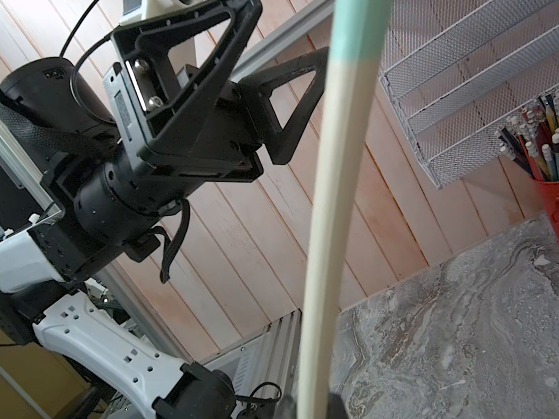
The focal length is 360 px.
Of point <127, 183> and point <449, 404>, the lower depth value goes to point <127, 183>.
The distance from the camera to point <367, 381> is 18.2 inches.
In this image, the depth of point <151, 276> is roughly 29.8 inches.
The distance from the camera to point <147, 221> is 10.7 inches.
